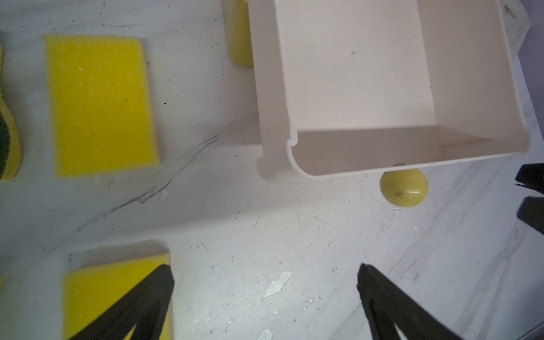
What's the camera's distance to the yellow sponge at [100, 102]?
162 mm
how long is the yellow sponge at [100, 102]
116 mm
